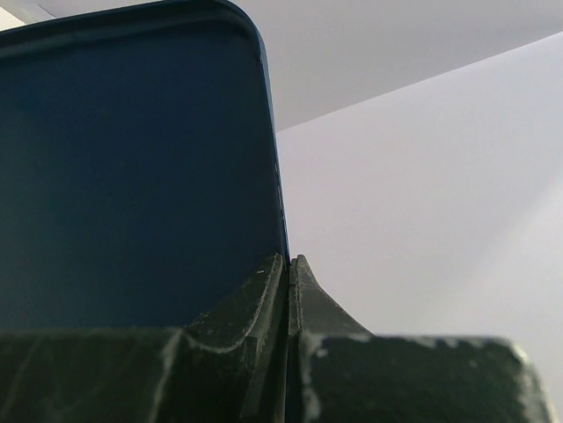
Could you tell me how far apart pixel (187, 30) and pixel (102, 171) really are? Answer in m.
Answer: 0.072 m
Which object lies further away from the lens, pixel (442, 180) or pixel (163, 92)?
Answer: Pixel (442, 180)
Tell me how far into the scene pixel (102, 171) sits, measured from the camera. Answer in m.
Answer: 0.174 m
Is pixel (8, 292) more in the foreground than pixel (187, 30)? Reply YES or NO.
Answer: NO
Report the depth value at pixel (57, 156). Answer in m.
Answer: 0.180 m
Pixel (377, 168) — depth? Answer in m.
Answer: 0.918 m
